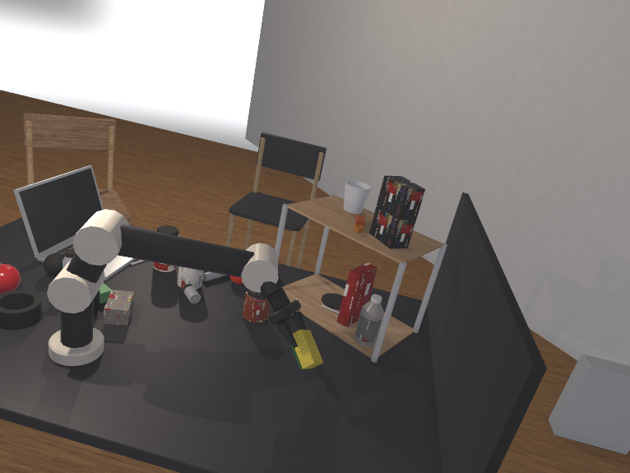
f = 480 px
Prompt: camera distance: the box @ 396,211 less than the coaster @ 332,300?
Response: Yes

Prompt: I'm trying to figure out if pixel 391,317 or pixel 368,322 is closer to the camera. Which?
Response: pixel 368,322

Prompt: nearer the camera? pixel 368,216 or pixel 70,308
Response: pixel 70,308

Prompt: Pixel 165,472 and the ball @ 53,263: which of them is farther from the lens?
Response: pixel 165,472

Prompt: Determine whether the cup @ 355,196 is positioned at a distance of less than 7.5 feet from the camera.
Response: Yes

